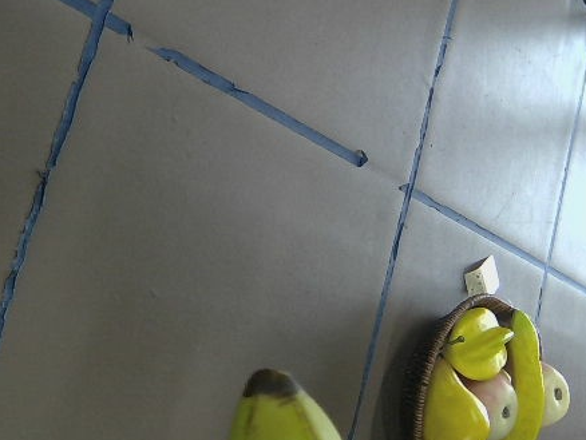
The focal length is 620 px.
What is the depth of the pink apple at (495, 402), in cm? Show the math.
Physical size ≈ 6.5 cm
Edge pixels: (487, 380), (508, 434)
Size in the image = √((508 - 487)² + (434 - 380)²) = 58 px
Distance from the camera = focal length · physical size / size in the image = 620 · 6.5 / 58 = 69.5 cm
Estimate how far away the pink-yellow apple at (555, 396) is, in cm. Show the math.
Physical size ≈ 6.1 cm
Edge pixels: (555, 369), (555, 421)
Size in the image = 421 - 369 = 52 px
Distance from the camera = focal length · physical size / size in the image = 620 · 6.1 / 52 = 72.7 cm
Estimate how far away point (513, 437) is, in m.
0.669
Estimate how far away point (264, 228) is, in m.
0.511
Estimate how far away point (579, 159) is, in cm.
96.0
